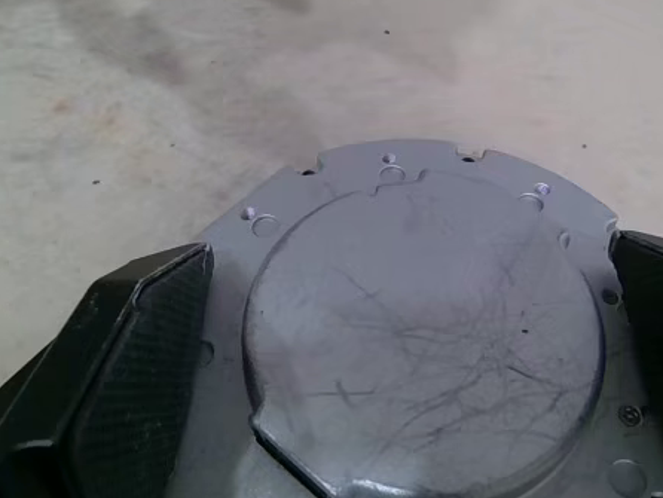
Can you tell how far the lid seen at <425, 335> is from the camera in inches?
Answer: 3.5 inches.
Find the difference in distance from the camera, pixel <244, 11> versus pixel <463, 191>. Use inches.
Answer: 4.8 inches.
i need the depth for pixel <601, 448>
Use inches.
Answer: 3.1 inches.
Which is nearer to us in this shot, pixel <260, 14> or pixel <360, 100>?
Answer: Pixel <360, 100>.
Estimate the camera's range to pixel <85, 51>. Use inches.
Answer: 8.8 inches.
camera to pixel <448, 375> distance pls
Use inches.
Answer: 3.4 inches.
How far off is the lid seen at <425, 335> from pixel <85, 51> in inches?
Answer: 7.6 inches.
